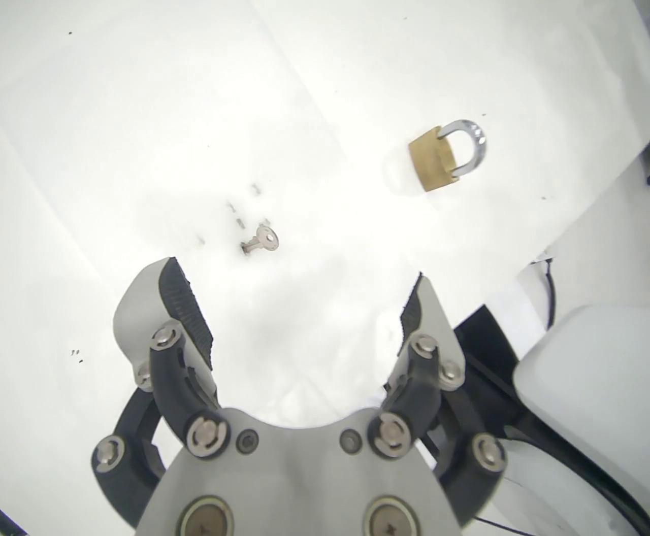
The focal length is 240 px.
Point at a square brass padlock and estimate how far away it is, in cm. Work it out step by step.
Location: (433, 160)
Edges: (413, 166), (485, 139)
Size in the image = sqrt((485 - 413)**2 + (166 - 139)**2) = 77 px
True size ~ 5.8 cm
Distance = focal length * true size / size in the image = 240 * 5.8 / 77 = 18.1 cm
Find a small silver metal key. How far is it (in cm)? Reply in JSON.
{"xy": [262, 240], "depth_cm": 19.0}
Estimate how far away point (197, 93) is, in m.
0.17
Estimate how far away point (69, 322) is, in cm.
17.2
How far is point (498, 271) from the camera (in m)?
0.24
